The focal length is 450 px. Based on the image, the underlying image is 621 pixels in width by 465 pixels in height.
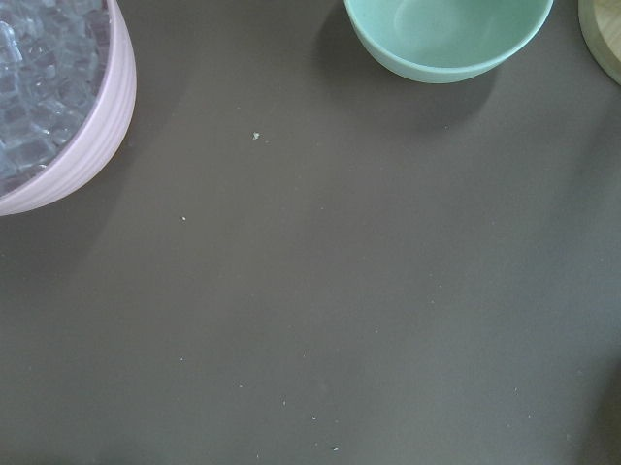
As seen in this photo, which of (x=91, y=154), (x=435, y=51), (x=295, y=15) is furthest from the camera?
(x=295, y=15)

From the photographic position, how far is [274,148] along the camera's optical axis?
13.29 inches

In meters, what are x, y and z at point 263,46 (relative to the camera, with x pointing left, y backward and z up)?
(0.037, -0.350, 0.145)

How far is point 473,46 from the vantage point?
31.9cm

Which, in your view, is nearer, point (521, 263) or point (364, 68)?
point (521, 263)

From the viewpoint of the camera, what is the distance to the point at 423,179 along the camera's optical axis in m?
0.326

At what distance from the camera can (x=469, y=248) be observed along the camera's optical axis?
317 mm

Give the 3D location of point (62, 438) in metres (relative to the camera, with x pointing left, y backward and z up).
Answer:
(0.178, -0.319, -0.148)

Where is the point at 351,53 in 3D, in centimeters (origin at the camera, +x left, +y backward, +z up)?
(-3.1, -34.3, 13.6)

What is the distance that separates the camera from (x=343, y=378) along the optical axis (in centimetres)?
31.1

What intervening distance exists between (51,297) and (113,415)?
0.321 feet

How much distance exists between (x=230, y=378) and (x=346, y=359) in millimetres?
83

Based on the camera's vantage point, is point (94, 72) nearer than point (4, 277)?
Yes

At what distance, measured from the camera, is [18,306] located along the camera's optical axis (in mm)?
335

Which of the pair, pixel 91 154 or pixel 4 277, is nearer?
pixel 91 154

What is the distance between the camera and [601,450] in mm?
292

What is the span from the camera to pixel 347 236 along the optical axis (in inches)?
12.76

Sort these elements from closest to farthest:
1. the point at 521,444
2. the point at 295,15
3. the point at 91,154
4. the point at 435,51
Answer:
the point at 91,154
the point at 521,444
the point at 435,51
the point at 295,15

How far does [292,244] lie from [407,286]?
87 millimetres

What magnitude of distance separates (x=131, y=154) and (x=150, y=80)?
2.40 inches

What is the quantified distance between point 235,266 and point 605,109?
0.292m

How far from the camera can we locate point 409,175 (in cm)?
32.7

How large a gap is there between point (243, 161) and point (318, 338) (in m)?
0.142
